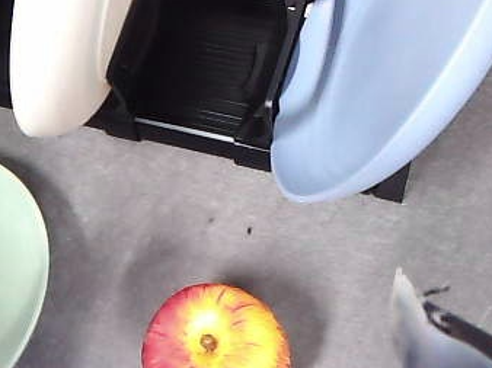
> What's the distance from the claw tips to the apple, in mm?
188 mm
